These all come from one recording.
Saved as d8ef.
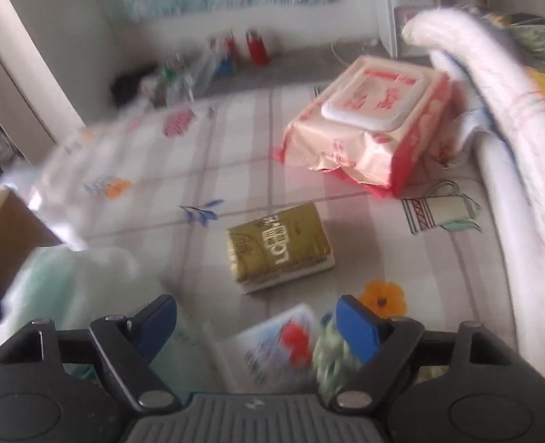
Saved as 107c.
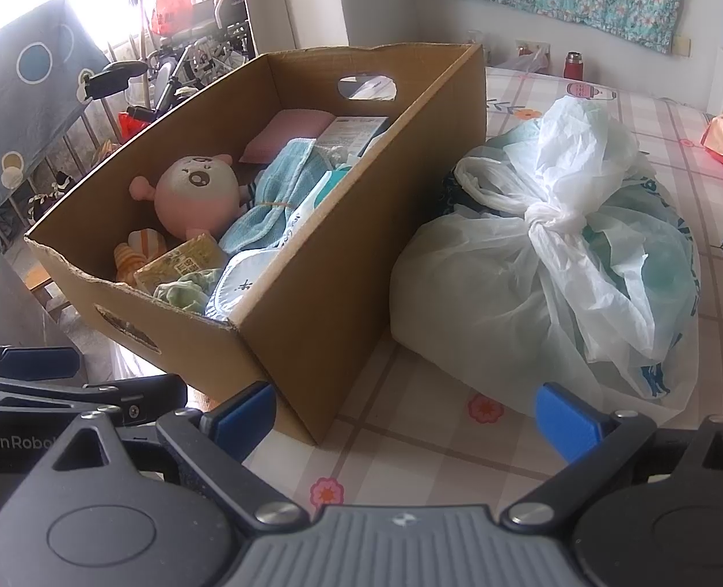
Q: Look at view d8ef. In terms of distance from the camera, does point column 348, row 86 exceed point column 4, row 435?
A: yes
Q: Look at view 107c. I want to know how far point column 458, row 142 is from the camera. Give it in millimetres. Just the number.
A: 362
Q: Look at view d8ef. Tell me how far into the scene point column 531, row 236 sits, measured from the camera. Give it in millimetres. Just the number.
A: 216
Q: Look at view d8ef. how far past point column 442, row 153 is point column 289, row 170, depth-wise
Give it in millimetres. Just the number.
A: 55
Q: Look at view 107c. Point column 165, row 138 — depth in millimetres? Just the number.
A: 428
